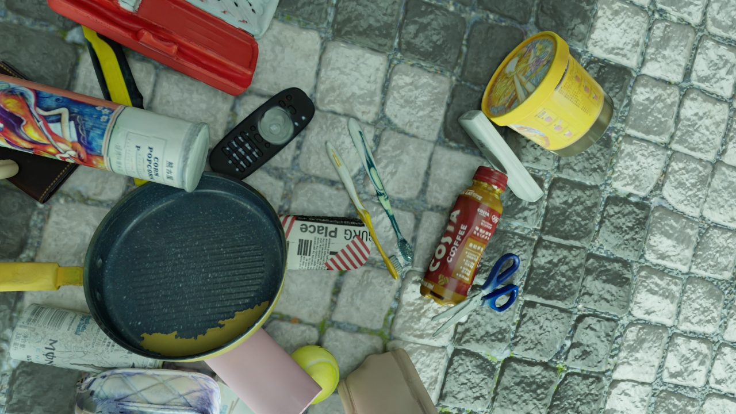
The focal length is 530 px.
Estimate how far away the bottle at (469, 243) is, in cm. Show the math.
Opposite edges: (495, 169), (438, 303)
True size: about 17.9 cm
Size in pixels = sqrt((495 - 438)^2 + (303 - 169)^2) = 146 px
Depth = focal length * true size / size in pixels = 530 * 17.9 / 146 = 65.0 cm
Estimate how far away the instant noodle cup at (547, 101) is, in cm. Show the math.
Opposite edges: (504, 58), (591, 145)
True size: about 14.8 cm
Size in pixels = sqrt((591 - 504)^2 + (145 - 58)^2) = 123 px
Depth = focal length * true size / size in pixels = 530 * 14.8 / 123 = 63.8 cm
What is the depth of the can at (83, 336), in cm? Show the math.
Opposite edges: (11, 337), (162, 362)
True size: about 16.3 cm
Size in pixels = sqrt((162 - 11)^2 + (362 - 337)^2) = 153 px
Depth = focal length * true size / size in pixels = 530 * 16.3 / 153 = 56.5 cm
